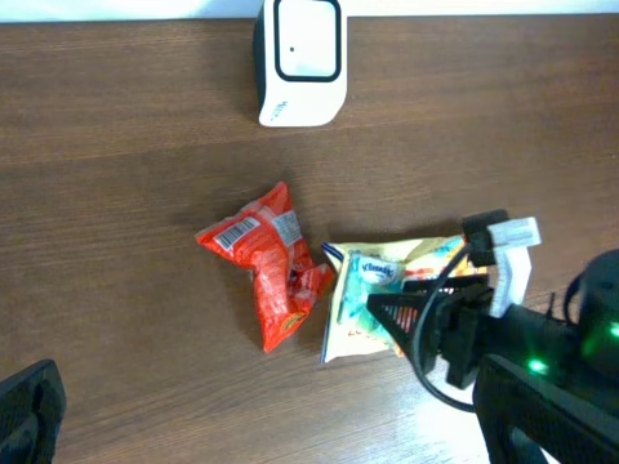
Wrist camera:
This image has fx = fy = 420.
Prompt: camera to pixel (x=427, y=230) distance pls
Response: 54.0 cm.

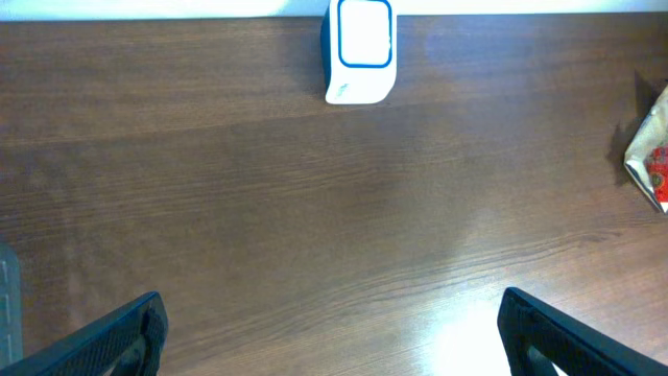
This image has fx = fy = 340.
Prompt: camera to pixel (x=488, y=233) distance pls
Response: 52.3 cm.

